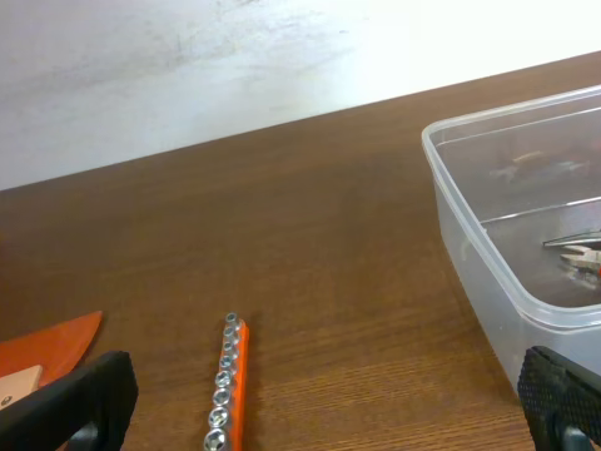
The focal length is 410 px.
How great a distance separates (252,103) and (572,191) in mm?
427

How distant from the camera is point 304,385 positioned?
0.877 ft

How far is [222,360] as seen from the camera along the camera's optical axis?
0.28 m

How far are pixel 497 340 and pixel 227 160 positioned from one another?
419mm

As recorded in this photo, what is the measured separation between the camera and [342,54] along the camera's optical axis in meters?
0.56

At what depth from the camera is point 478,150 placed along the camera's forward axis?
11.71 inches

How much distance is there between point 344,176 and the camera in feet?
1.49

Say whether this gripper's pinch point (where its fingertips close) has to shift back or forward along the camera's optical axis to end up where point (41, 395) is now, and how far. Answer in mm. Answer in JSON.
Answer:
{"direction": "back", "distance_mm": 22}

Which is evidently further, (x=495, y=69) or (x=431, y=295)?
(x=495, y=69)

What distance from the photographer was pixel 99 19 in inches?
20.89

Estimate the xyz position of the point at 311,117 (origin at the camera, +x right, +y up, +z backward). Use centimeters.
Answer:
(1.7, 16.1, -60.5)

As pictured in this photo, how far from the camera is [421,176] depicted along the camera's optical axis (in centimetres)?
41.8

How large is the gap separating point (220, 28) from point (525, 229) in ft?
1.46

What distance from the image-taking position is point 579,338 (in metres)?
0.16

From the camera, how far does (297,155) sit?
0.52m

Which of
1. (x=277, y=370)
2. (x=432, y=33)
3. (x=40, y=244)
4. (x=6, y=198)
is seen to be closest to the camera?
(x=277, y=370)

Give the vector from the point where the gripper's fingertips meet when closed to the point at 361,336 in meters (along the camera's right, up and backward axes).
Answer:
(0.037, -0.044, -0.190)

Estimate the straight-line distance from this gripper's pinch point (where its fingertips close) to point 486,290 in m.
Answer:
0.16

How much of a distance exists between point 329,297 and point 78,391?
254 millimetres

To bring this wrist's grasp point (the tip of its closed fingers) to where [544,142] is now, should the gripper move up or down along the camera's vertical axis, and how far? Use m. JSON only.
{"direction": "up", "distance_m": 0.097}

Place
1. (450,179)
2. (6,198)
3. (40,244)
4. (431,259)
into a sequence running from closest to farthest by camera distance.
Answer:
1. (450,179)
2. (431,259)
3. (40,244)
4. (6,198)

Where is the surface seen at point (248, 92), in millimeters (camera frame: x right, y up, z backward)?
(-73, 189, -584)

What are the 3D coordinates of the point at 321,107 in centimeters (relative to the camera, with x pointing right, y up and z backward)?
(3.1, 17.4, -59.6)

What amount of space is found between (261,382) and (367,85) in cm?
44.7

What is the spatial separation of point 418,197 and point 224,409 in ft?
0.84

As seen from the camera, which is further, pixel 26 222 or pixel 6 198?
pixel 6 198

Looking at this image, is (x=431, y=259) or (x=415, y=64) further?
(x=415, y=64)
